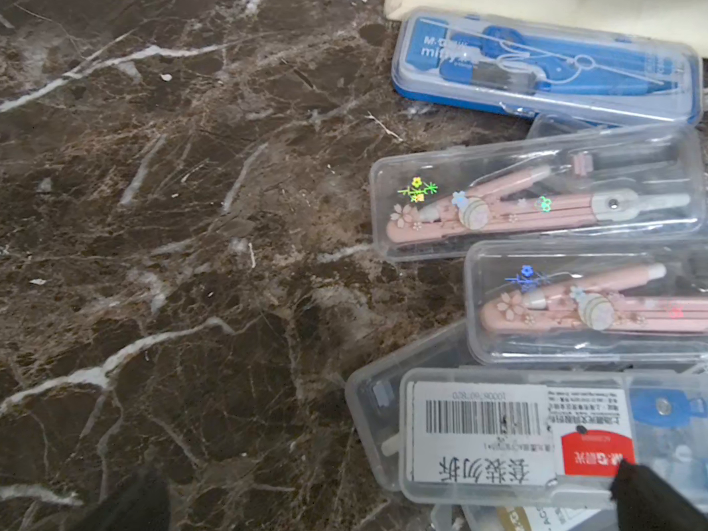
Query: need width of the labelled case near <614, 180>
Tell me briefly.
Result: About 0.039 m.
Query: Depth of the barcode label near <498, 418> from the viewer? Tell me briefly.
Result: 0.153 m or so.
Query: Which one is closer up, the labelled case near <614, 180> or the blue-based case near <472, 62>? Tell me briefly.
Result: The closer one is the labelled case.
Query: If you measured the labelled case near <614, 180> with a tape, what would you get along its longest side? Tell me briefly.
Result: I'd say 0.139 m.
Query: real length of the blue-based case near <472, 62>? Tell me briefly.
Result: Around 0.157 m, longest side.
